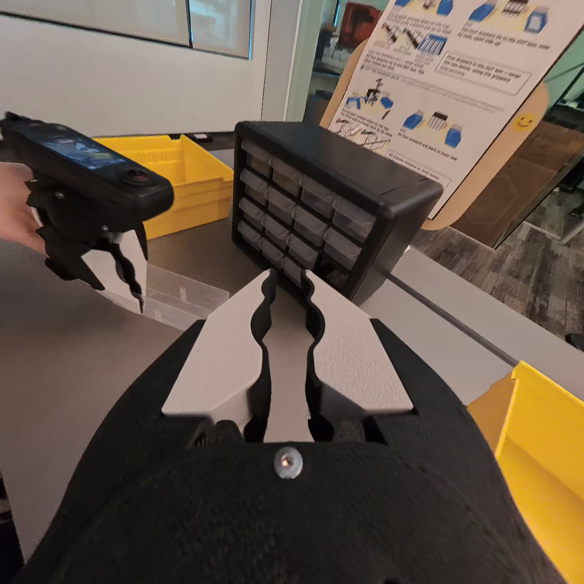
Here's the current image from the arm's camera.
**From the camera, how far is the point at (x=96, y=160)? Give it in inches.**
Around 7.2 inches.

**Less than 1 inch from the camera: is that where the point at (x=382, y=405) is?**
No.

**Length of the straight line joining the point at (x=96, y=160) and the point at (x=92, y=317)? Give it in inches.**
Around 9.2 inches.

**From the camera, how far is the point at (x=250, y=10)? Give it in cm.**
Around 255.5 centimetres.

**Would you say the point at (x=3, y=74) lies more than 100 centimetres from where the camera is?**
Yes.

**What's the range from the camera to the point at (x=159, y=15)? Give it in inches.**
Around 83.1 inches.

